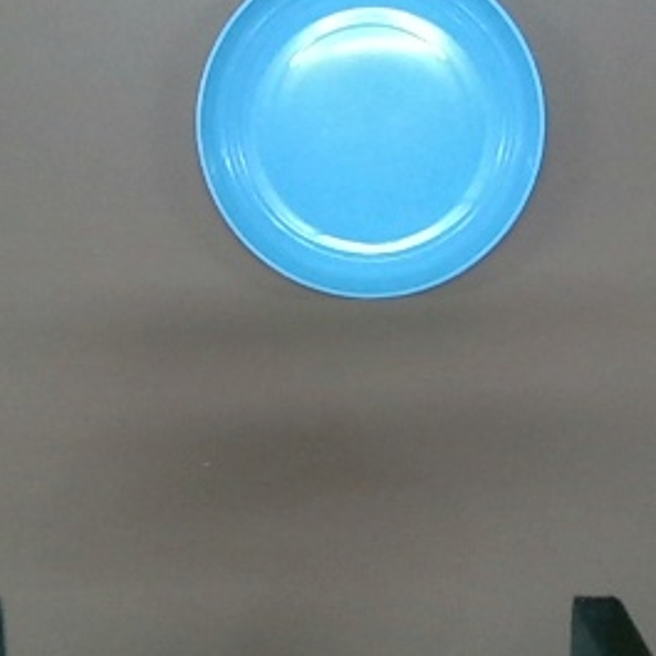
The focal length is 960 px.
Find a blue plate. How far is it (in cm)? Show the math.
Pixel: (370, 120)
Endpoints: (199, 122), (543, 122)
Apparent size = 543 - 199 = 344 px
Actual size ≈ 19.5 cm
Depth = focal length · actual size / apparent size = 960 · 19.5 / 344 = 54.4 cm
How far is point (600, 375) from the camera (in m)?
0.594
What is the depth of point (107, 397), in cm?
59.7
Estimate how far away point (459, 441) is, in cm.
60.1
